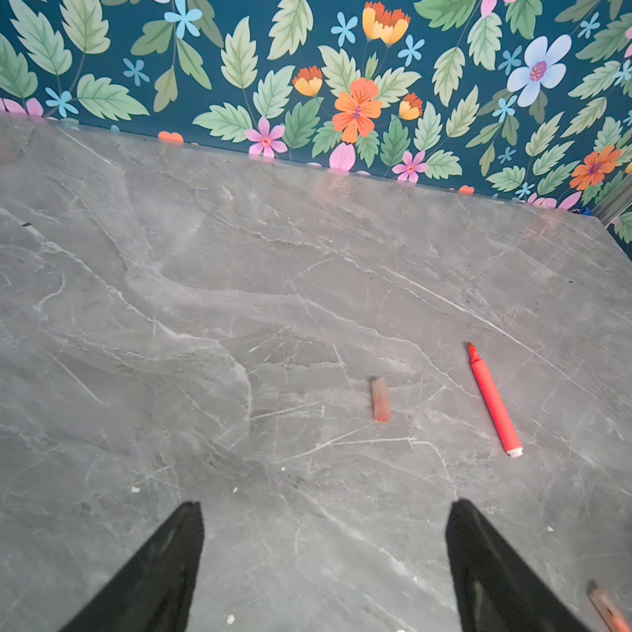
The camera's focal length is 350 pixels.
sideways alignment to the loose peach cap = right by 54 millimetres
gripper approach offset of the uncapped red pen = 238 millimetres
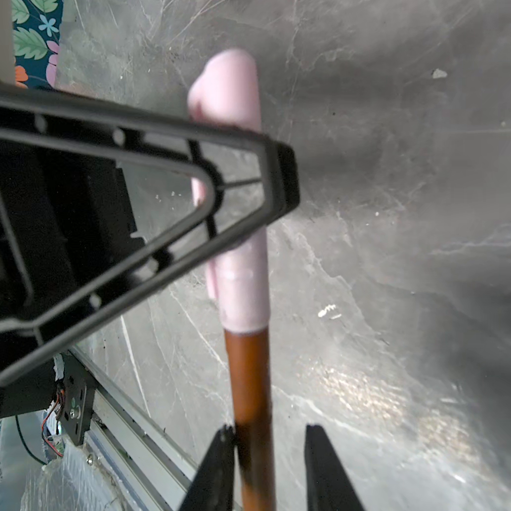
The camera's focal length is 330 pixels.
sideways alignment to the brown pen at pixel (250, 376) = left by 3 millimetres
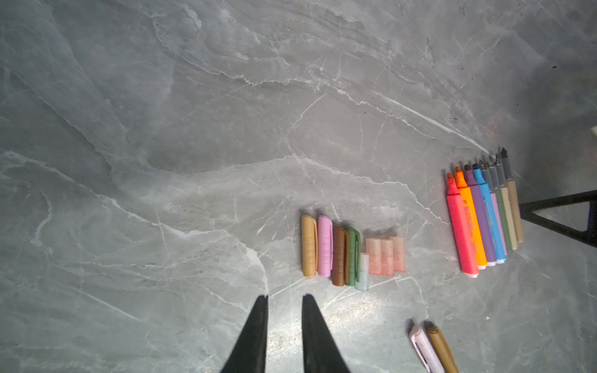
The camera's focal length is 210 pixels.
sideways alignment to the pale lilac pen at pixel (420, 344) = right by 156 millimetres
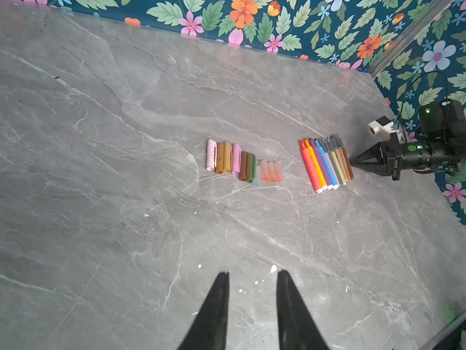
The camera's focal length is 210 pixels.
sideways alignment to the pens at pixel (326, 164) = right by 170 millimetres
